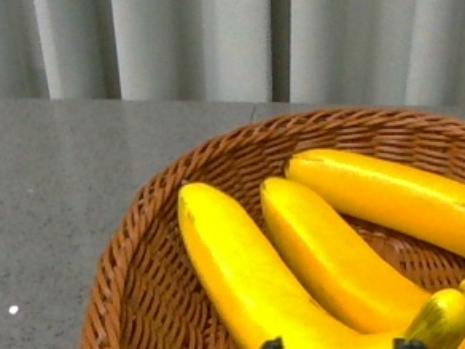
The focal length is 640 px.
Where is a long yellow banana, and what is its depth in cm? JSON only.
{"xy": [454, 215], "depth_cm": 35.6}
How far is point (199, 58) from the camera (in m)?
0.626
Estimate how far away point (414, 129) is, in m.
0.421
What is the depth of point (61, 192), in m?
0.468
